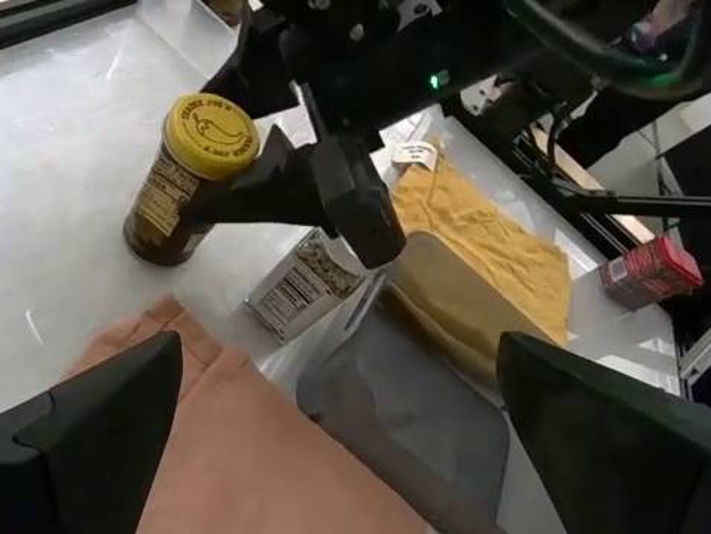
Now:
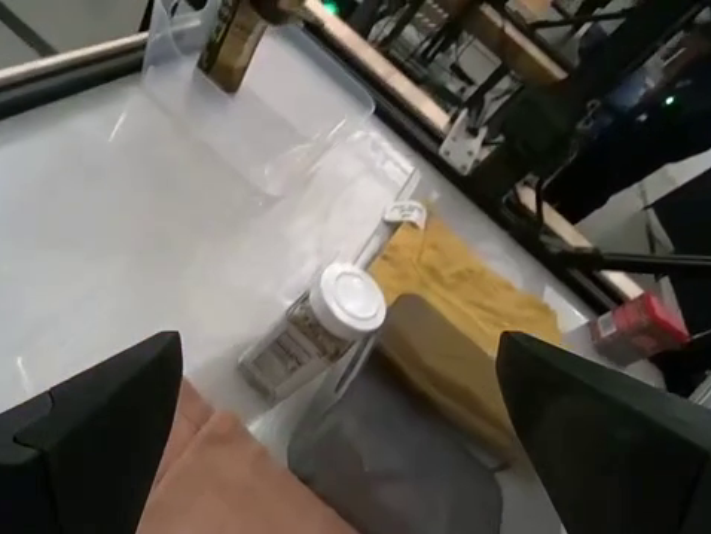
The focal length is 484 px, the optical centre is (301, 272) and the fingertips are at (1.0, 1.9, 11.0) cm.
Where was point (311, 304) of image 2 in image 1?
[320, 240]
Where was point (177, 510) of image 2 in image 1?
[193, 443]
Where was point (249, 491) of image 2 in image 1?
[260, 428]
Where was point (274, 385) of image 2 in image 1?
[283, 324]
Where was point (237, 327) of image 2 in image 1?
[243, 264]
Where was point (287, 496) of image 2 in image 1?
[297, 433]
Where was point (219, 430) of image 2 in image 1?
[228, 369]
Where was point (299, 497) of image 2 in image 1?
[309, 434]
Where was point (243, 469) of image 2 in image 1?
[254, 407]
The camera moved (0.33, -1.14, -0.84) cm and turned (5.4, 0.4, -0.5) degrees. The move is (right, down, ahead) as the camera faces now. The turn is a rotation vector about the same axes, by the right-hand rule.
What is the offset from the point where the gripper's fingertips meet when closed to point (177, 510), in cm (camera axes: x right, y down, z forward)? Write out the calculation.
Same point in image 1: (193, 443)
Lens distortion: small, but the point shifts too little to triangulate reliably
Estimated depth ≈ 25.6 cm
Right of the camera = (x - centre x) * depth / focal length = (177 - 301) * 25.6 / 484 = -6.6 cm
Down from the camera = (y - centre y) * depth / focal length = (510 - 272) * 25.6 / 484 = 12.6 cm
Offset = (right, down, depth) - fingertips = (-6.6, 12.6, 25.6) - (1.0, 1.9, 11.0) = (-7.6, 10.7, 14.6) cm
Would the fingertips close on that exact spot? no
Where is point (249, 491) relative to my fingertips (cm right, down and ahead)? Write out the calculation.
Same point in image 1: (260, 428)
Lens distortion: small, but the point shifts too little to triangulate reliably
Estimated depth ≈ 27.9 cm
Right of the camera = (x - centre x) * depth / focal length = (249 - 301) * 27.9 / 484 = -3.0 cm
Down from the camera = (y - centre y) * depth / focal length = (491 - 272) * 27.9 / 484 = 12.6 cm
Offset = (right, down, depth) - fingertips = (-3.0, 12.6, 27.9) - (1.0, 1.9, 11.0) = (-4.0, 10.7, 16.9) cm
Would the fingertips close on that exact spot? no
